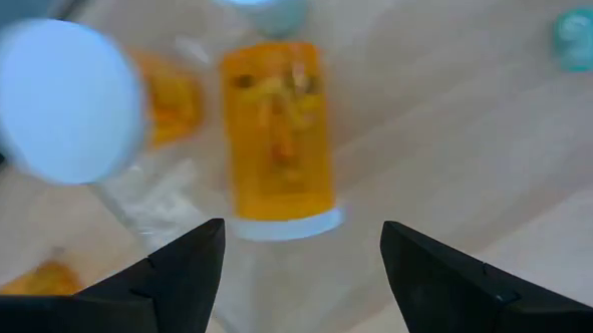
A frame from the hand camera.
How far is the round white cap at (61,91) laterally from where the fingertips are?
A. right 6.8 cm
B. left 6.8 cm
B
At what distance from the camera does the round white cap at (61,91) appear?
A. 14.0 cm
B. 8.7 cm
B
